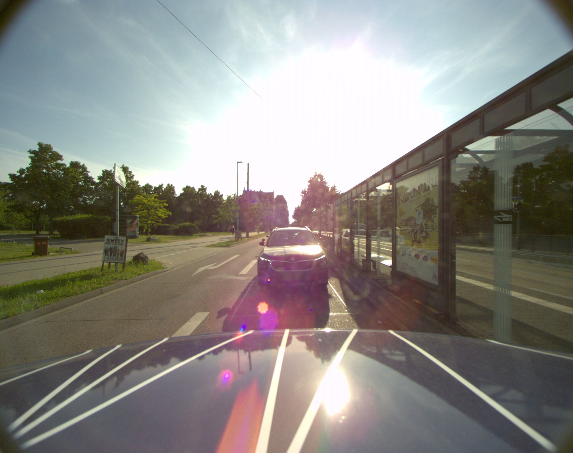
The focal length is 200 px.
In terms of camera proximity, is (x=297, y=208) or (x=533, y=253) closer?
(x=533, y=253)

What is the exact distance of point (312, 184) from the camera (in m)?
17.0

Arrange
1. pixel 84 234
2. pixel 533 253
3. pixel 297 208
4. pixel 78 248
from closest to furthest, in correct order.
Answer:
pixel 533 253 < pixel 78 248 < pixel 84 234 < pixel 297 208

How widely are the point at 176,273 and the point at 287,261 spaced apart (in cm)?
531

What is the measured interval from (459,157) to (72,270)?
1140cm

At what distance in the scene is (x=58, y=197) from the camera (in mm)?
32194

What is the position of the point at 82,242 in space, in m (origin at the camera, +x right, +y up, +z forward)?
(-19.48, -1.30, 19.12)

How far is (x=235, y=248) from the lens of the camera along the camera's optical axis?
15.9 m

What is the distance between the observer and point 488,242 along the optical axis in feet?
46.0

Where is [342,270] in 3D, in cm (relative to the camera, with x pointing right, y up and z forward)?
(189, -145, 693)

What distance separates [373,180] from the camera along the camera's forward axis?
5161 millimetres

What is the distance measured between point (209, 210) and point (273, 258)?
54866 millimetres

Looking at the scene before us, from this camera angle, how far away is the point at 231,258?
11006mm

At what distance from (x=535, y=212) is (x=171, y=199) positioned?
62.0 meters

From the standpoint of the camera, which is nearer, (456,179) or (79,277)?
(456,179)

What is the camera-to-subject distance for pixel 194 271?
8.01 m

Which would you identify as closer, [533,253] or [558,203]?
[533,253]

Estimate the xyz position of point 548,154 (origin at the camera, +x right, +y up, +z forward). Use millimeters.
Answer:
(3821, 1082, 2952)

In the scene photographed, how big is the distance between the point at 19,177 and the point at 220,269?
4191cm

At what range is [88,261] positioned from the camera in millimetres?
9118

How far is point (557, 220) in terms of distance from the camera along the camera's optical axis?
19089 millimetres

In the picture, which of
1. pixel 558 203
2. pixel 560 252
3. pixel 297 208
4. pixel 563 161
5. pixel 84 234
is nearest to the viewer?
pixel 563 161

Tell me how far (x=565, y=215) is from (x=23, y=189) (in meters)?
64.1
